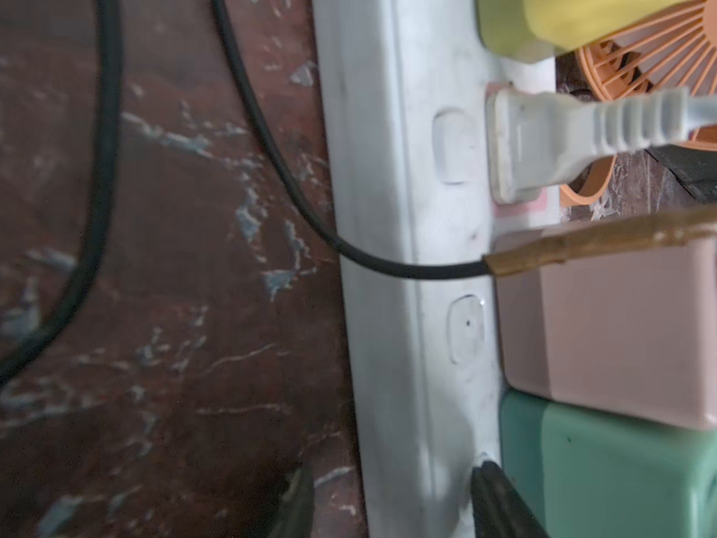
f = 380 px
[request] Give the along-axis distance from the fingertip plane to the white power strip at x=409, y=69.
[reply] Estimated 0.028 metres.
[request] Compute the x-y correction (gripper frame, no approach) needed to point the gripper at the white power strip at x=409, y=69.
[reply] Move the gripper 0.004 metres right and 0.086 metres up.
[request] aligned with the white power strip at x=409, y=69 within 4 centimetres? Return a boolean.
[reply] false
